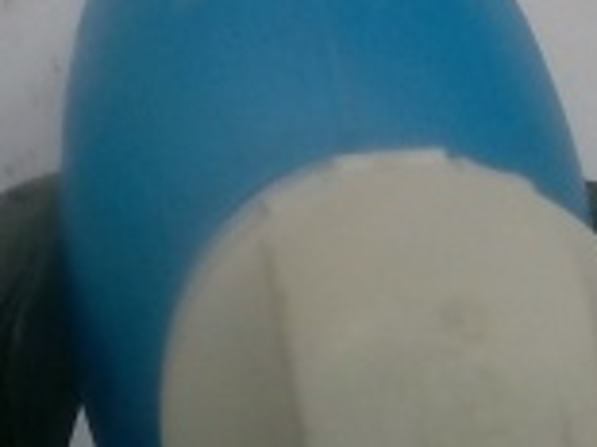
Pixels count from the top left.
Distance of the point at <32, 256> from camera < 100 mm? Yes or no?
Yes
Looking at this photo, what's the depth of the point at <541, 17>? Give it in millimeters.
243 mm
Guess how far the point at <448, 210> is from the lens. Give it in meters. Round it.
0.04 m
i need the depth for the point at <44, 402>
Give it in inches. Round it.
3 in
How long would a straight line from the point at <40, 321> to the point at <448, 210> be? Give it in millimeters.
49 mm
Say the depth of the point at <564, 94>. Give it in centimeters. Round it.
25 cm
